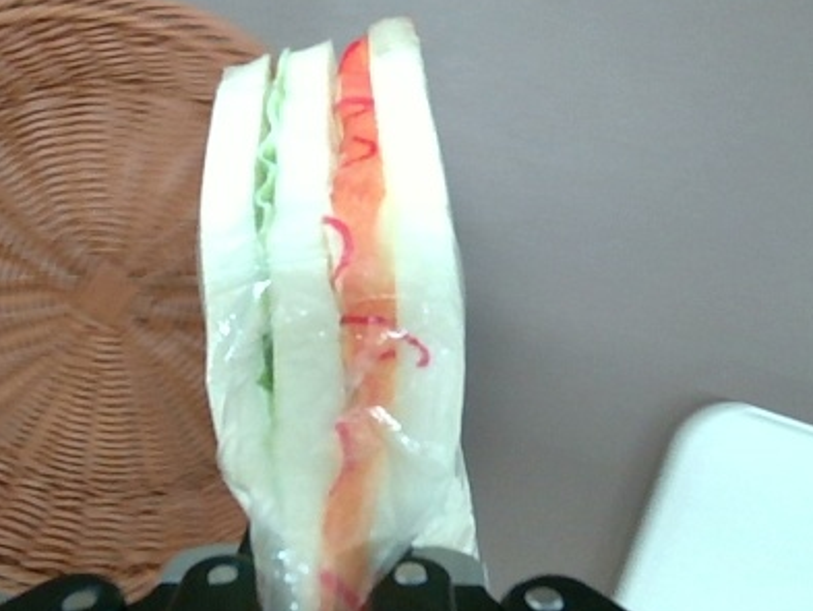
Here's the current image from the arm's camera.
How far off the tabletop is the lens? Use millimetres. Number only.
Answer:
426
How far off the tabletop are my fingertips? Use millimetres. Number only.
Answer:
268
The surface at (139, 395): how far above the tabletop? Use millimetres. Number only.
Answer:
16
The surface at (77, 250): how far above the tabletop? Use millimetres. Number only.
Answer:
16
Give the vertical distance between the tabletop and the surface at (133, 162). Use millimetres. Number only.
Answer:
16
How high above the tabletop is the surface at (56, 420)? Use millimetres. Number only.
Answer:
15
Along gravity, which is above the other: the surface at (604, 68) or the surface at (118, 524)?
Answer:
surface at (118, 524)
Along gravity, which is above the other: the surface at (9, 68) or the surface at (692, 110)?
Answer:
surface at (9, 68)
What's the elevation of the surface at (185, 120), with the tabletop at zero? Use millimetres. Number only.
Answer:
16
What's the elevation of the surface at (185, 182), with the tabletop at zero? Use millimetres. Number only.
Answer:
16
